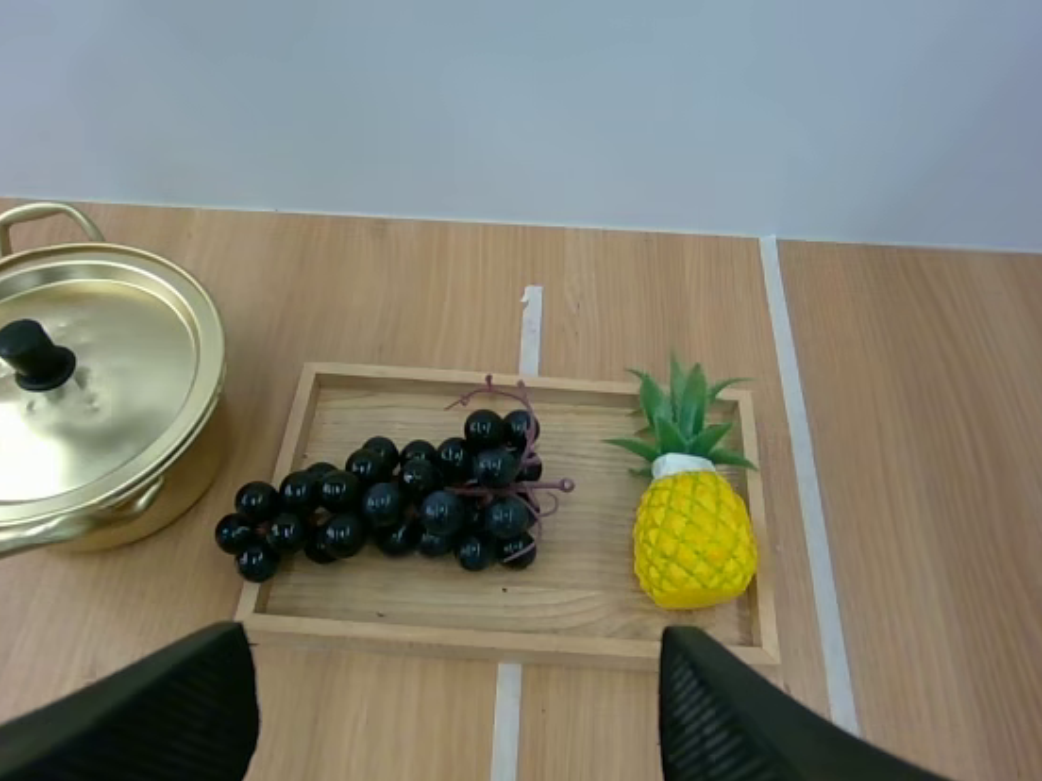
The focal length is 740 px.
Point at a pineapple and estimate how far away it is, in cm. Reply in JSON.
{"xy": [695, 546], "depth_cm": 33.1}
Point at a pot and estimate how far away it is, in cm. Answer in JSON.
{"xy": [78, 432], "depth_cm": 34.2}
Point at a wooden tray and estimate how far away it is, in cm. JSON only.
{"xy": [578, 608], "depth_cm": 37.4}
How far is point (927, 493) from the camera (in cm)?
42.1
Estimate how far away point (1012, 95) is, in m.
0.42
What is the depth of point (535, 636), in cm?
35.1
